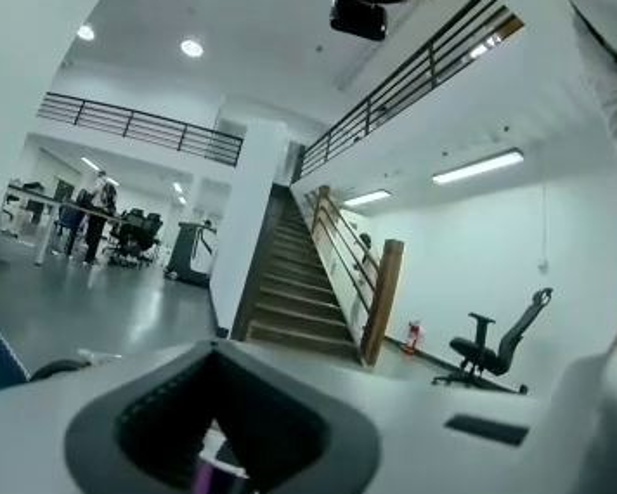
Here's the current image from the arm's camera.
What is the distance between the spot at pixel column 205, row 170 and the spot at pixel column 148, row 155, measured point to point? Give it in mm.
1409 millimeters
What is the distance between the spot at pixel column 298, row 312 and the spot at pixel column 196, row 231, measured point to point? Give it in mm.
2213 millimeters
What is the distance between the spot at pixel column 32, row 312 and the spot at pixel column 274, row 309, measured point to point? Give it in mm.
2045 millimeters
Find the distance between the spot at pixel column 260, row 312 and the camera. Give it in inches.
98 inches
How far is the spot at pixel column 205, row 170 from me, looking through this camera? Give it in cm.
544 centimeters
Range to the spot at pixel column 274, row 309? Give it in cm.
257 centimeters
